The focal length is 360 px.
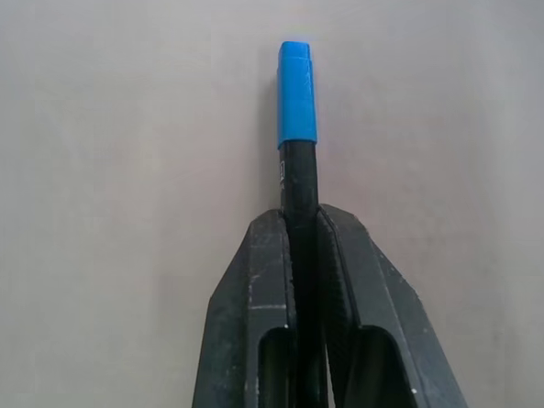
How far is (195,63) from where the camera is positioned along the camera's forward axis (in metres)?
0.116

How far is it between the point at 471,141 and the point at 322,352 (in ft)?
0.247

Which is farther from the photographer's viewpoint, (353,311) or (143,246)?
(143,246)

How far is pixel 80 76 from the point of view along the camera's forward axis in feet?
0.386

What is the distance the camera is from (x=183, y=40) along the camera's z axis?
119 mm

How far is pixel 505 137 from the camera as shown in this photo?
0.348 ft

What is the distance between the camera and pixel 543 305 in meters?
0.092

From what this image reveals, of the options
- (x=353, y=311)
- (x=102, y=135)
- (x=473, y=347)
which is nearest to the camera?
(x=353, y=311)

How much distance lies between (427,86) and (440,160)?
2.5cm

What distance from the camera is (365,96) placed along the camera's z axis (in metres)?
0.109

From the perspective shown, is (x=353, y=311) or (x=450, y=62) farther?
(x=450, y=62)

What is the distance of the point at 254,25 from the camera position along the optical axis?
0.118m

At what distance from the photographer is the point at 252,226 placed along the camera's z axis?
3.40 inches

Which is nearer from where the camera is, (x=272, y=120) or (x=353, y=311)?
(x=353, y=311)

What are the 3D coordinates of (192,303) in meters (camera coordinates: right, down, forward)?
(-0.021, 0.027, 0.095)

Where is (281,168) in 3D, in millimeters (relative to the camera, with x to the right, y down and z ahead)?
(2, -10, 100)

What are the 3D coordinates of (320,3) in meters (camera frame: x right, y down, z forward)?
(0.016, -0.067, 0.119)

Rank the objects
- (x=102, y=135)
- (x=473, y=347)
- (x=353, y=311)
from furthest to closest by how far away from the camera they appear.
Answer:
(x=102, y=135), (x=473, y=347), (x=353, y=311)

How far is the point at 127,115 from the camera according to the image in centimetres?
11.3

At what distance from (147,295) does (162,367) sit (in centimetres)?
1.9

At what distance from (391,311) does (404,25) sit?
9.8cm
